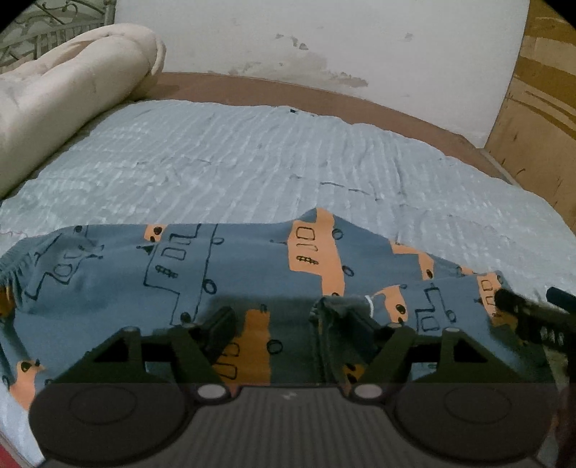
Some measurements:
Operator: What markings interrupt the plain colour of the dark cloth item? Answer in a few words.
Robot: Orange-brown and darker blue patches
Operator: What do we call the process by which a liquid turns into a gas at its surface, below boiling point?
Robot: Evaporation
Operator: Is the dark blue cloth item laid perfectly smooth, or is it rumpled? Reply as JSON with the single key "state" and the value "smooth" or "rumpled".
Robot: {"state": "rumpled"}
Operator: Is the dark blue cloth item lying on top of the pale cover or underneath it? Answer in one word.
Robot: On
Operator: the blue pants at column 251, row 265 vs the light blue ribbed bedspread at column 269, row 161, which is further away
Robot: the light blue ribbed bedspread
